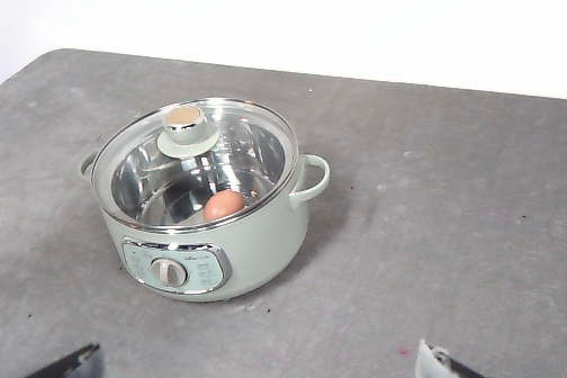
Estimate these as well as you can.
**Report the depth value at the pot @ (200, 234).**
0.503 m

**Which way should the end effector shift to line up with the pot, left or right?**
Left

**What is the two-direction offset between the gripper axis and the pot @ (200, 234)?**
Left 0.068 m, then down 0.087 m

